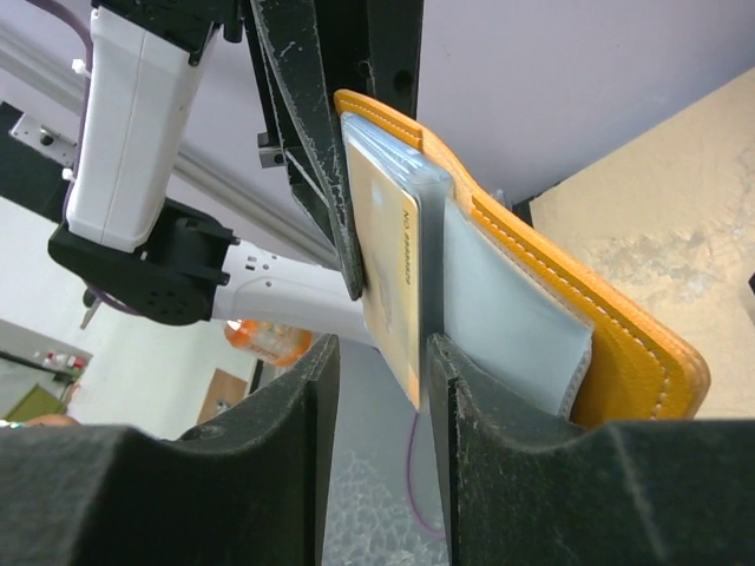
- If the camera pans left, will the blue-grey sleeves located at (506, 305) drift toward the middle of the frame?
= no
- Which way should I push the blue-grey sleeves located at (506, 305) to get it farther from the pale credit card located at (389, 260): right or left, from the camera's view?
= right
